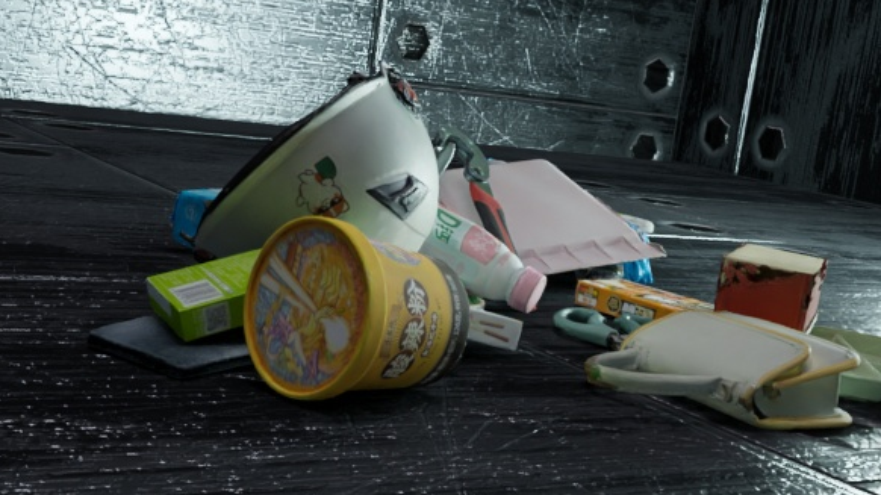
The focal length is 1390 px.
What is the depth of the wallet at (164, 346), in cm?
97.6
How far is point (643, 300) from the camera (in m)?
1.35
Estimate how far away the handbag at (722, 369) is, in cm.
105.3
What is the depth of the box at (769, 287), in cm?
126.7
